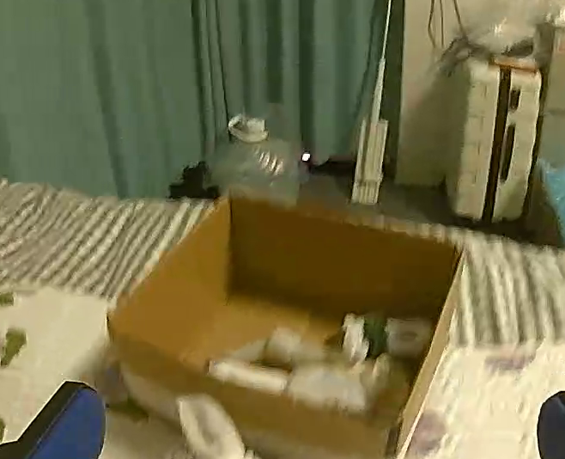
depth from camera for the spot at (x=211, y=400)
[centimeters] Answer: 33.4
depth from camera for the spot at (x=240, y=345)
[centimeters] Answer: 46.8
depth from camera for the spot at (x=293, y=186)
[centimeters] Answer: 180.6
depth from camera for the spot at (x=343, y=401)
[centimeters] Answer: 33.7
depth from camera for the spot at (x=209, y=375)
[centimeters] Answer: 32.0
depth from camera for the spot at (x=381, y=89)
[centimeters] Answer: 214.1
